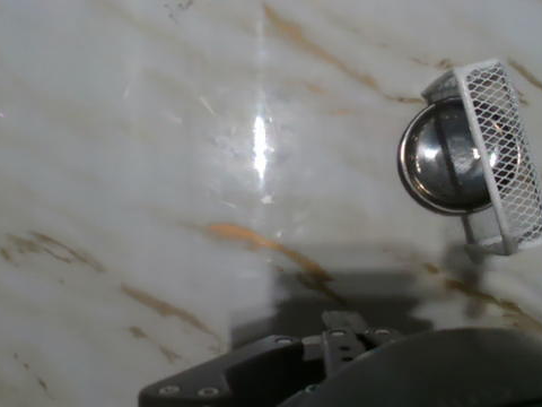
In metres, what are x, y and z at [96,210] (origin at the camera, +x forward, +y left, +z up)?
(0.359, 0.124, -0.005)

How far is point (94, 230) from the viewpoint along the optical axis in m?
0.36

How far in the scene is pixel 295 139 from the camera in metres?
0.36

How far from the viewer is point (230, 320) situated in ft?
1.18

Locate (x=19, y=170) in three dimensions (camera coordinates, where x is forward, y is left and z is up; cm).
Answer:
(35.8, 17.8, 2.4)

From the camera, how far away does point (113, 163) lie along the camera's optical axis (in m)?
0.36

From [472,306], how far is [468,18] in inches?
7.83

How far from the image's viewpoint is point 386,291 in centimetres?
36.1

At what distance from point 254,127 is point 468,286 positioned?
0.19m

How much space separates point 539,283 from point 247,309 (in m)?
0.20

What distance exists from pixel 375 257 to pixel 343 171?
0.06m

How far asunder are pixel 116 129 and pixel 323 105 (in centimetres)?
14.6

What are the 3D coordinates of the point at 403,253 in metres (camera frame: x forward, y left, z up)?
(0.360, -0.093, -0.035)

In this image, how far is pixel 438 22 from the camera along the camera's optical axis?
35.8 cm

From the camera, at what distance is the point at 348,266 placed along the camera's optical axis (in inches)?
14.19

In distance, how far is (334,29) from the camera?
1.173ft

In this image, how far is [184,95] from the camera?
35.8 cm

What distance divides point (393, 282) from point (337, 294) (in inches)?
1.59
